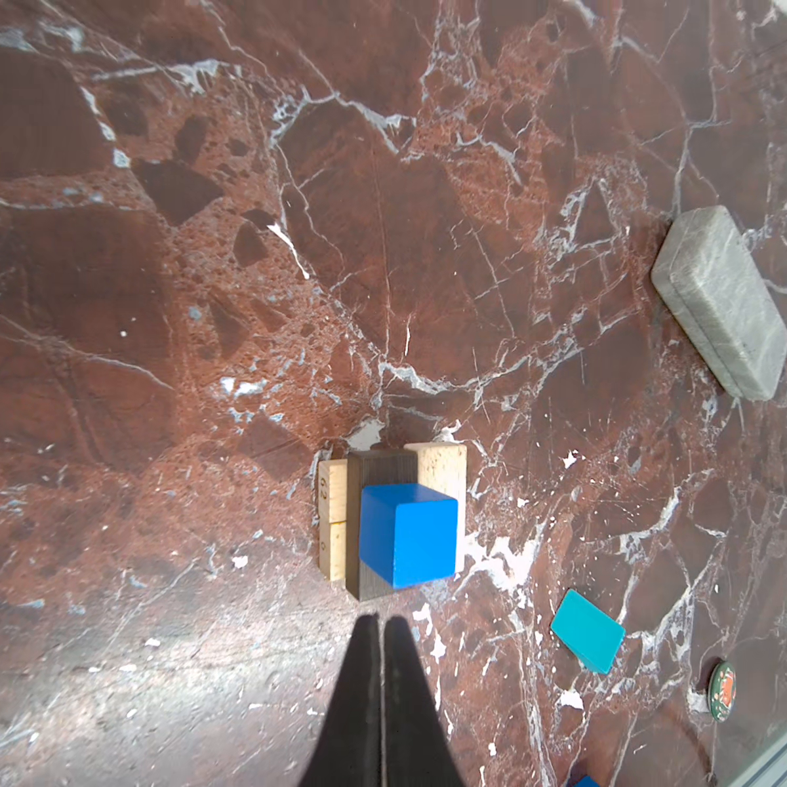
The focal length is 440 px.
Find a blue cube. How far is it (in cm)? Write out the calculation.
Location: (406, 512)
Edge pixels: (359, 535), (456, 537)
Size in pixels = sqrt((456 - 359)^2 + (537 - 535)^2) = 97 px
True size ≈ 4.0 cm
Depth = focal length * true size / size in pixels = 440 * 4.0 / 97 = 18.1 cm
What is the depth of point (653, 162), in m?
0.34
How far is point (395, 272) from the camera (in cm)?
23.1
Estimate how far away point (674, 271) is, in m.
0.33
